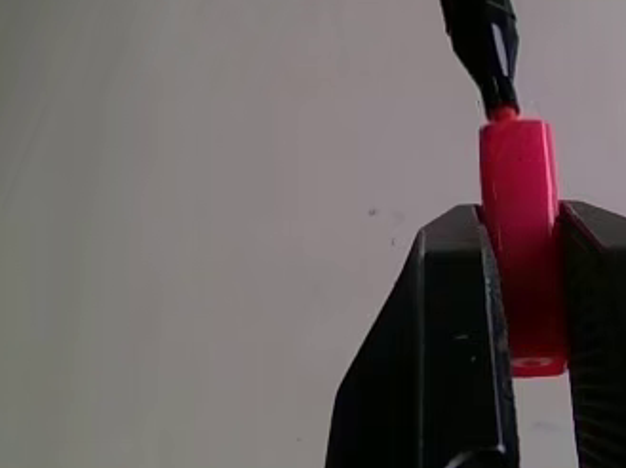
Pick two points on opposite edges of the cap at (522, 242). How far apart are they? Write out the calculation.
Actual size ≈ 3.5 cm
Opposite edges: (515, 110), (530, 378)
Size in pixels = sqrt((530 - 515)^2 + (378 - 110)^2) = 268 px
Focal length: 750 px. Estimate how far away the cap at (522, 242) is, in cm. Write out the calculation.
Depth = focal length * actual size / size in pixels = 750 * 3.5 / 268 = 9.8 cm
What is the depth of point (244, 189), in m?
0.210
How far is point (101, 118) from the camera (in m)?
0.214
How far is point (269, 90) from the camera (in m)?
0.227
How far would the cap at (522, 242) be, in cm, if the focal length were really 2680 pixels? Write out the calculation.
Depth = focal length * actual size / size in pixels = 2680 * 3.5 / 268 = 35.0 cm
